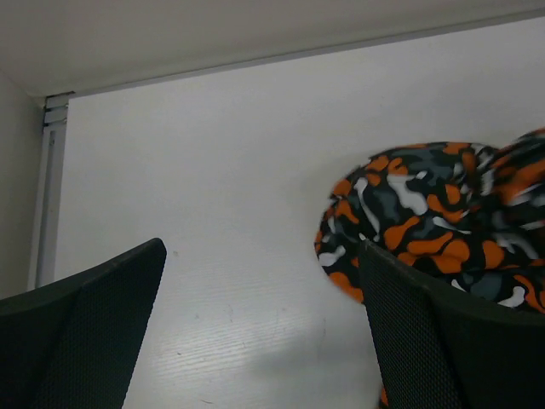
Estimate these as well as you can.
[request] I'd like the distance from the camera to pixel 287,207. [mm] Digits only.
[reply] 435
[request] I want to know how far the metal strip at 47,187 is from the camera. [mm] Digits only. It may not be in the frame, in which case answer "n/a".
[reply] 493
[request] Guess how far pixel 51,49 is from the lens. [mm] Digits only.
[reply] 474
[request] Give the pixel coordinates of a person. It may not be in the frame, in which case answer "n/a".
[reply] n/a
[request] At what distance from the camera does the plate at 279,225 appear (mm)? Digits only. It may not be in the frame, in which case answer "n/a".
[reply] n/a
